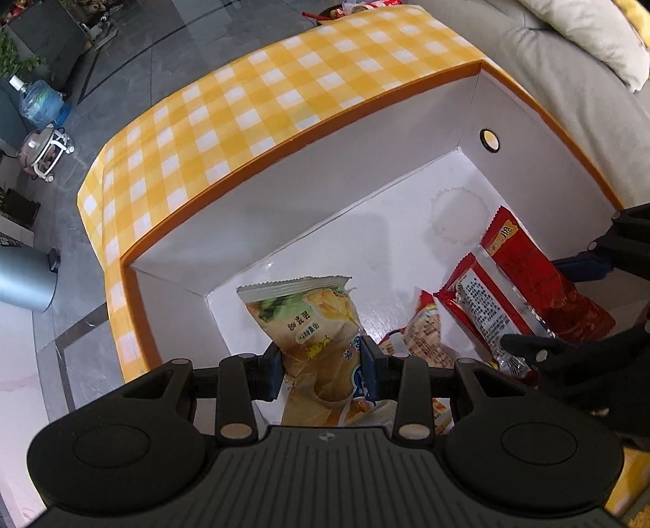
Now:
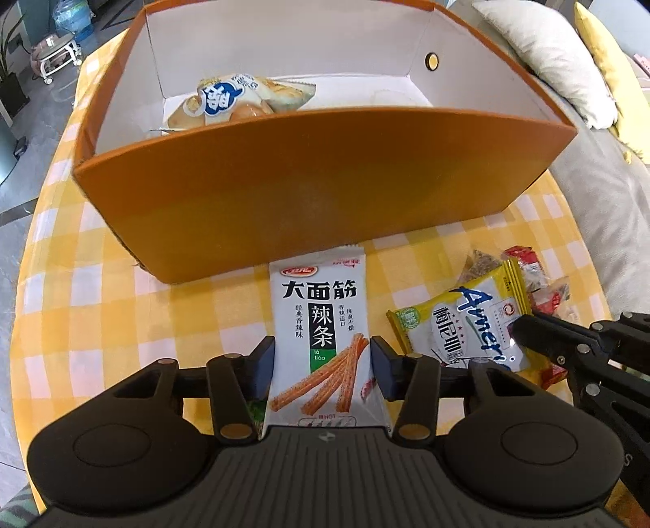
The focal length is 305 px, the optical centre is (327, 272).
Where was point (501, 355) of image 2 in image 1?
hidden
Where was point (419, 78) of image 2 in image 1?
[473, 153]
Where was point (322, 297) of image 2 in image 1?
hidden
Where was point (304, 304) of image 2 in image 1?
hidden
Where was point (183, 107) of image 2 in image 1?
hidden
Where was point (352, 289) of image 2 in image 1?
hidden
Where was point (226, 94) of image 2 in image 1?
hidden
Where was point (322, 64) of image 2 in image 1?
[362, 189]
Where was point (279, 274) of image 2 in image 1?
hidden
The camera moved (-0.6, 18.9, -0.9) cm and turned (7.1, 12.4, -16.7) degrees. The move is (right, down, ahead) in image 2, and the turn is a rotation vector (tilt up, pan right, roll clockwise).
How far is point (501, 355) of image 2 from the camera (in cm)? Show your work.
Same point in image 1: hidden, so can't triangulate
Depth ≈ 15.8 cm
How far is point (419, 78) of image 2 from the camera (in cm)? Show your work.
Same point in image 1: (473, 153)
Lens distortion: too large to triangulate
Depth ≈ 29.9 cm
